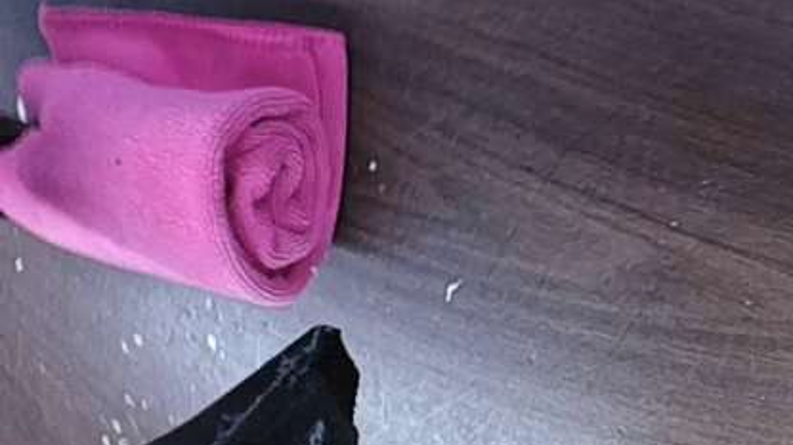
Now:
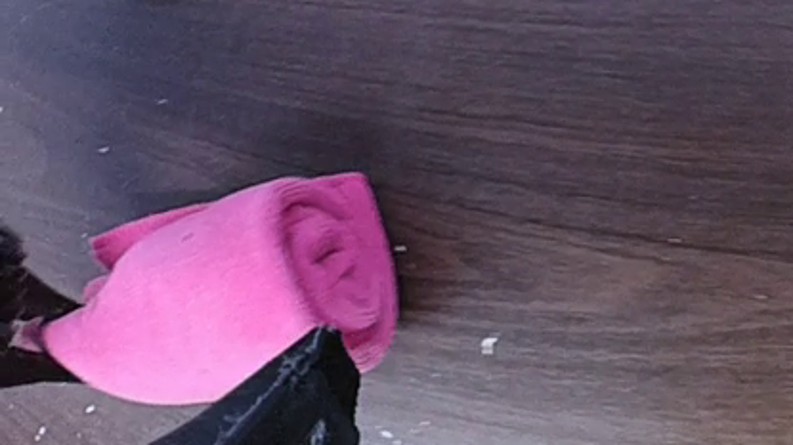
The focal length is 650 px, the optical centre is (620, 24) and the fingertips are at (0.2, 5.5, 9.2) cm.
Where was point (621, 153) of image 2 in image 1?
[637, 116]
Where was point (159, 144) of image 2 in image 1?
out of view
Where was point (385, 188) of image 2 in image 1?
[364, 94]
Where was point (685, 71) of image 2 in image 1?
[726, 40]
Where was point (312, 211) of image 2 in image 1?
[281, 126]
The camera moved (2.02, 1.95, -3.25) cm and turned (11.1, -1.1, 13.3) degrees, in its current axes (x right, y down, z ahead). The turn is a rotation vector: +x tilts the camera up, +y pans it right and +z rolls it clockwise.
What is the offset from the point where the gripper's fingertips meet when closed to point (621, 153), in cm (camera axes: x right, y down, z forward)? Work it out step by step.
In image 1: (637, 116)
Lens distortion: small
With the camera's turn undone = (637, 116) rotated by (-11.1, 1.1, -13.3) degrees = (687, 240)
Parallax in y = 240 − 153 = 87 px
Pixels from centre = 240 − 24 = 216 px
Depth = (focal length × move down − pixels from centre × move ahead) ÷ parallax = (650 × 1.95 − 216 × (-3.25)) ÷ 87 = (1267.5 − (-702)) ÷ 87 = 1969.5 ÷ 87 = 22.6 cm
Right of the camera = (x − centre x) × depth ÷ focal length = (621 − 620) × 22.6 ÷ 650 = 0.0 cm
Down from the camera = (y − centre y) × depth ÷ focal length = (153 − 24) × 22.6 ÷ 650 = 4.5 cm
Offset = (right, down, depth) − fingertips = (0.0, 4.5, 22.6) − (0.2, 5.5, 9.2) = (-0.2, -1.0, 13.4) cm
Between the fingers? no
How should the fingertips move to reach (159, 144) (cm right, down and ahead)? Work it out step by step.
In image 1: out of view, so can't triangulate
Depth by eye ≈ 24.8 cm
Right of the camera ≈ -21.7 cm
Down from the camera ≈ 5.6 cm
Offset = (right, down, depth) − fingertips = (-21.7, 5.6, 24.8) − (0.2, 5.5, 9.2) = (-21.9, 0.1, 15.6) cm
Between the fingers? no
